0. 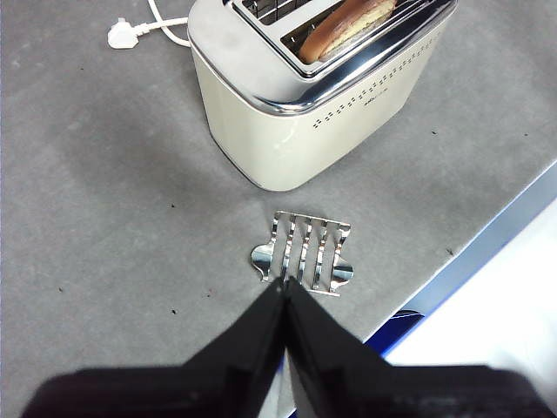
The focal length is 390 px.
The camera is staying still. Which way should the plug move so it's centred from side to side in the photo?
right
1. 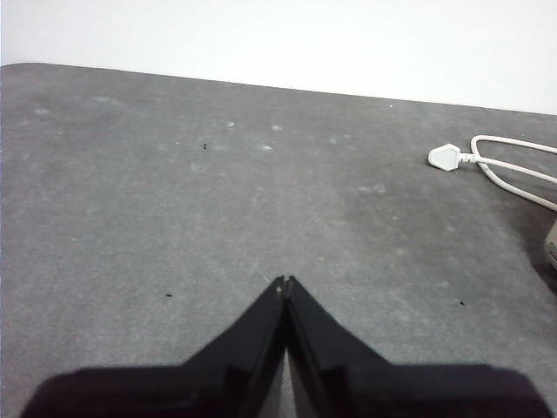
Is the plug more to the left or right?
right
